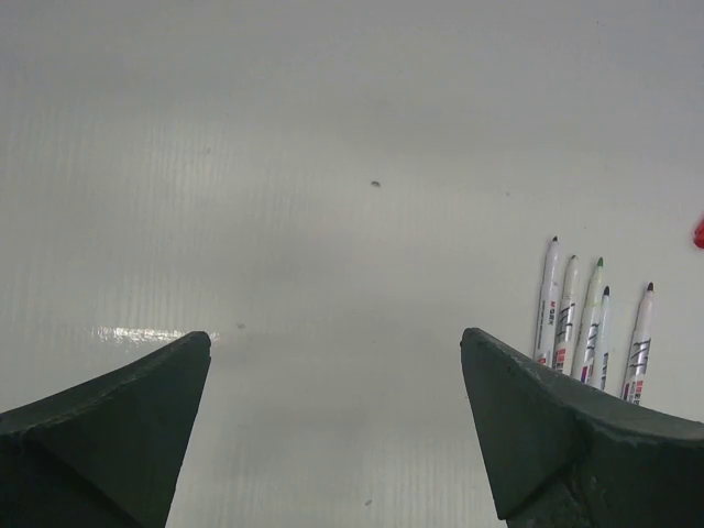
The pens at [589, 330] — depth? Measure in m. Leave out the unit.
0.270
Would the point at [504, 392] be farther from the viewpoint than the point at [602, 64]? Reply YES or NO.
NO
